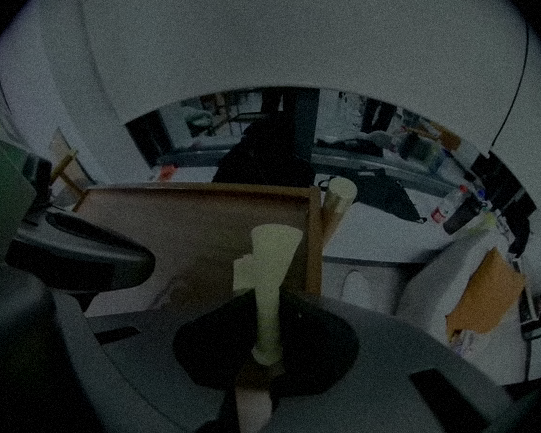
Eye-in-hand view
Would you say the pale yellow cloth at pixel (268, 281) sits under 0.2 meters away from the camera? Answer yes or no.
yes
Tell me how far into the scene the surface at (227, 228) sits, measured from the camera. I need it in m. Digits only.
0.151
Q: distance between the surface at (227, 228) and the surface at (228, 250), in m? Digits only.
0.026
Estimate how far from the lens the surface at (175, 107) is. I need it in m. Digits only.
0.793
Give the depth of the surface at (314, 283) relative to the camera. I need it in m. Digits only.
0.099
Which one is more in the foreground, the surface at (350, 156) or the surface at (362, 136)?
surface at (350, 156)
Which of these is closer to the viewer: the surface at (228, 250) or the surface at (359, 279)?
surface at (228, 250)
